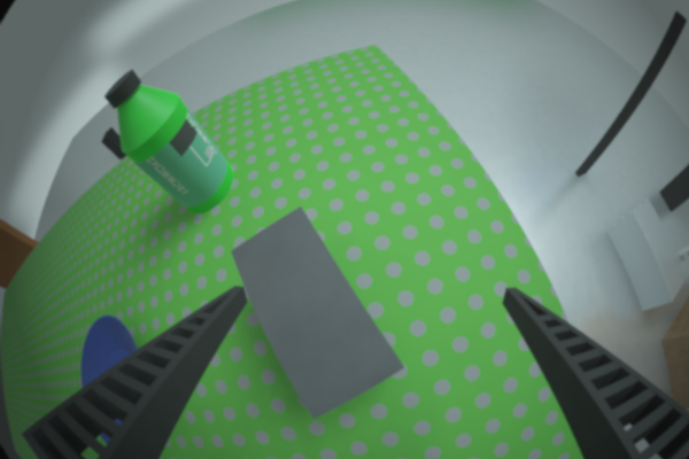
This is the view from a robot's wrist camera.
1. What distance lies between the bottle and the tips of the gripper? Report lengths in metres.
0.188 m
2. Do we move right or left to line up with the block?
left
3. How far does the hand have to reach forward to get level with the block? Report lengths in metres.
0.018 m
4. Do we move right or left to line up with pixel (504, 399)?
right
